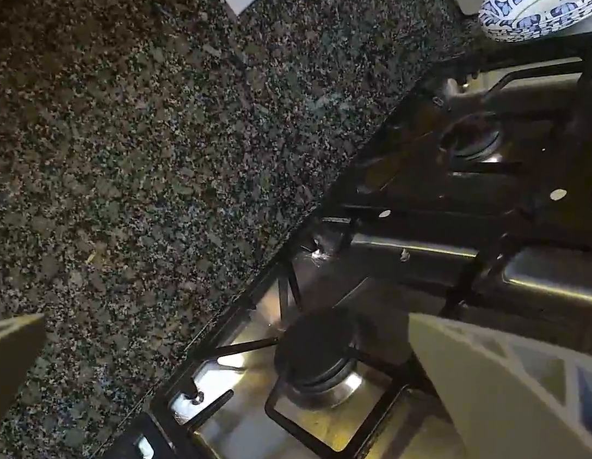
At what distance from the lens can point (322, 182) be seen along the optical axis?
70.6 cm

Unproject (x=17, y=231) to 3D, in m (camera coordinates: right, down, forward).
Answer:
(-0.274, 0.006, 0.494)

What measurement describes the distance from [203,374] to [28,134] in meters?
0.297

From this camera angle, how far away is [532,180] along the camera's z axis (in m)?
0.469

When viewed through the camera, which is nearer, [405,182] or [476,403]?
[476,403]

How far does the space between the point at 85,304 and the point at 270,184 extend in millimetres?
262

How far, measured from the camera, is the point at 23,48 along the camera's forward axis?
474mm

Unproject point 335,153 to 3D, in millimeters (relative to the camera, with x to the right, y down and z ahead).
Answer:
(56, -100, 714)

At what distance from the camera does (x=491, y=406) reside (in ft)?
0.276

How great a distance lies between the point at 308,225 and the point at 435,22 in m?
0.423

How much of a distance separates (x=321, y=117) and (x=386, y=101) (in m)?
0.119

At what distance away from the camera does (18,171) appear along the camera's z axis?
487 mm

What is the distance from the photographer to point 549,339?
372 millimetres

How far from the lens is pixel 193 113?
0.589 meters

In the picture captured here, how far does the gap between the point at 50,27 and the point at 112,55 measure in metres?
0.069

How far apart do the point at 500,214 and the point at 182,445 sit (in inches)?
13.32

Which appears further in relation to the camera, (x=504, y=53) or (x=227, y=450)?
(x=504, y=53)

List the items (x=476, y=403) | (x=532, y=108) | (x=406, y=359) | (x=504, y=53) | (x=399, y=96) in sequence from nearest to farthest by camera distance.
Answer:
(x=476, y=403)
(x=406, y=359)
(x=532, y=108)
(x=504, y=53)
(x=399, y=96)

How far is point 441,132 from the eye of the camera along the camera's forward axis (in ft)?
1.977

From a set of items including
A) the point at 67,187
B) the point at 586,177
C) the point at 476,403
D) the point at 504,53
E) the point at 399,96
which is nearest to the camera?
the point at 476,403

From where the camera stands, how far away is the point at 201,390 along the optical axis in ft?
1.691

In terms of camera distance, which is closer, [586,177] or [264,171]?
[586,177]

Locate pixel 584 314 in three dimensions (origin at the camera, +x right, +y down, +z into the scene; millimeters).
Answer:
(199, 60, 370)
